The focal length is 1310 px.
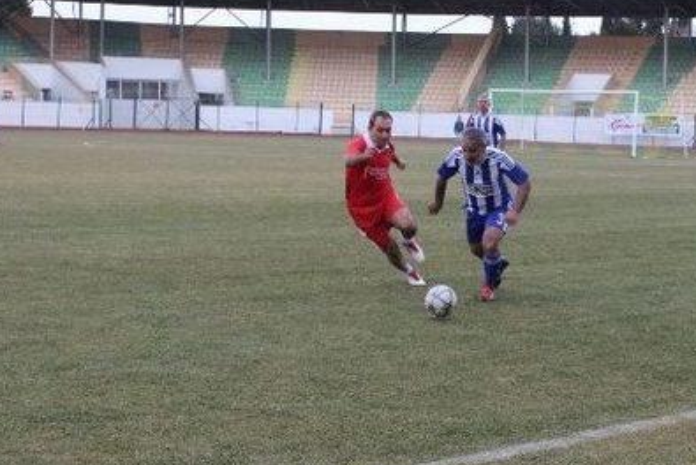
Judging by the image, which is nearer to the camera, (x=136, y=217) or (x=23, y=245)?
(x=23, y=245)

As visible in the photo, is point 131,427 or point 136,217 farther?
point 136,217

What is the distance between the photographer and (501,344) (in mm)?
8974

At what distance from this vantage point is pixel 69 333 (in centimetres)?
880

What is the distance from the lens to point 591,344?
8.95 metres

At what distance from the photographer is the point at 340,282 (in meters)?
11.8

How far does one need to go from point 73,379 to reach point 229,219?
9.75 m

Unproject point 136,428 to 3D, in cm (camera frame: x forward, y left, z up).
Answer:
(644, 103, -95)

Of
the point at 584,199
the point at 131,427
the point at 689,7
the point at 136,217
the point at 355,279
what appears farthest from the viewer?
the point at 689,7

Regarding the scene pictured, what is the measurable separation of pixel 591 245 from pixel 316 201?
6.46 m

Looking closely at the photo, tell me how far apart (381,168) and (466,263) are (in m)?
1.86

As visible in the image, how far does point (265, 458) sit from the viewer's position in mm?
5980

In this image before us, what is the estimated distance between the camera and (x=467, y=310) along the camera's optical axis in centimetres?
1045

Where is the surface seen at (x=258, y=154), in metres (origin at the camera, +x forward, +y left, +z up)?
(38.32, 2.61, 2.29)

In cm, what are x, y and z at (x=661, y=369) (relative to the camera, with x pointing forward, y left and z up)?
(815, -197, -86)

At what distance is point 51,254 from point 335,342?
16.1ft

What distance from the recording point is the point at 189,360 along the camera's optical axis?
809 centimetres

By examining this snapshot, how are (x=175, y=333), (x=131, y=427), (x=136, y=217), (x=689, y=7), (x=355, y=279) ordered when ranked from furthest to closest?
(x=689, y=7) > (x=136, y=217) > (x=355, y=279) > (x=175, y=333) > (x=131, y=427)

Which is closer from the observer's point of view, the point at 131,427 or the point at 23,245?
the point at 131,427

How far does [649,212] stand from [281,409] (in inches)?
543

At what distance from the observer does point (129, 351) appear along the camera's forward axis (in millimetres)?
8299

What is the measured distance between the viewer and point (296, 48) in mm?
69367

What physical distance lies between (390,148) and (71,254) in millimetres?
3305
